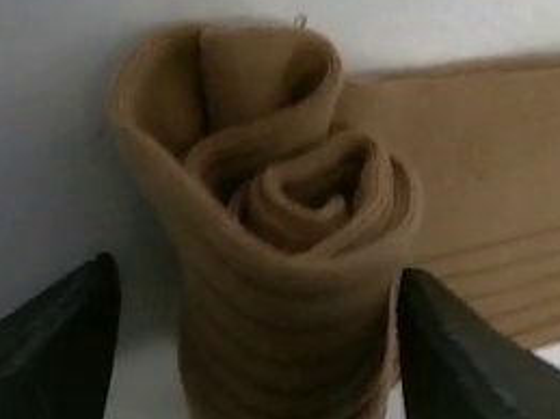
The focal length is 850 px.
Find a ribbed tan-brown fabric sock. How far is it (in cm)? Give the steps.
Location: (288, 214)
Edge pixels: (183, 328), (398, 271)
Size in pixels = sqrt((398 - 183)^2 + (328 - 271)^2) = 222 px
True size: about 3.8 cm
Distance = focal length * true size / size in pixels = 850 * 3.8 / 222 = 14.5 cm
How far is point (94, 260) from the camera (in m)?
0.146
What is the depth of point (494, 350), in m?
0.102
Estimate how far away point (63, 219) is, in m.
0.144
